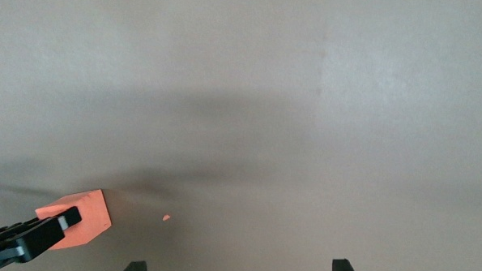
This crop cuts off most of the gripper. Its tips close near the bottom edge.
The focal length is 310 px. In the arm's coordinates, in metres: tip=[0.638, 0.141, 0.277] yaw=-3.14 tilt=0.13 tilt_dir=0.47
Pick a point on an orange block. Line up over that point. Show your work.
Orange block: pixel (84, 220)
Spot straight below the gripper: (274, 158)
Offset right in the image ~ -0.253 m
Offset up in the image ~ -0.075 m
Image right, in the arm's axes = (cos(yaw), sin(yaw)) = (cos(-3.14), sin(-3.14)) = (-1.000, -0.002)
Image up, in the arm's axes = (-sin(yaw), cos(yaw)) = (0.002, -1.000)
Move = offset right * image right + offset up * image up = -0.253 * (-1.000, -0.002) + (-0.075) * (0.002, -1.000) = (0.253, 0.076) m
Target = tip + move = (0.638, 0.141) + (0.253, 0.076) = (0.891, 0.217) m
Distance to move = sqrt(0.253**2 + 0.076**2) = 0.264 m
Lined up before the move (within 0.02 m)? 0.264 >= 0.02, so no
